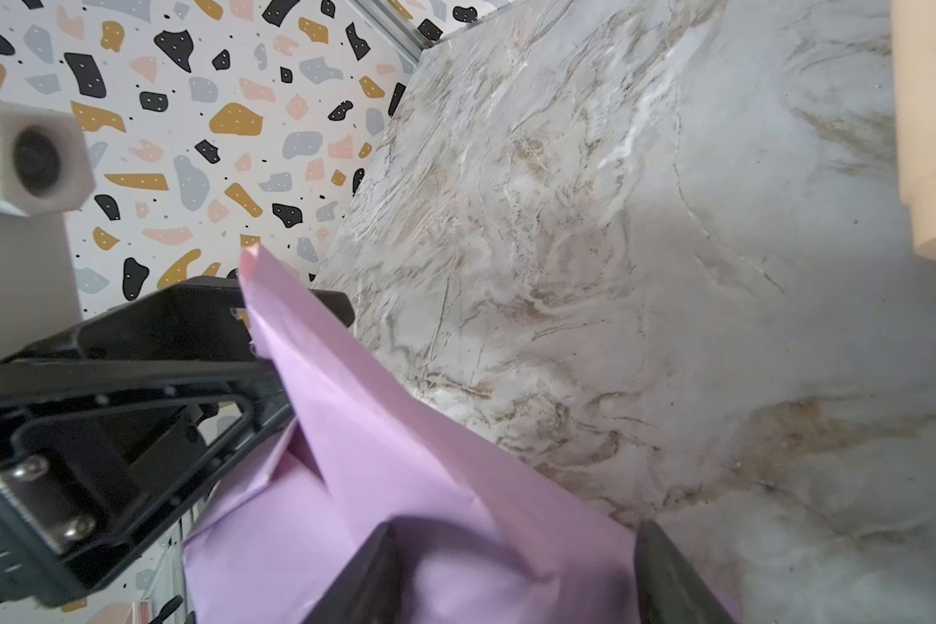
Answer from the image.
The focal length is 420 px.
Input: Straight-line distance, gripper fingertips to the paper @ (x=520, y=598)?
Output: Close to 15mm.
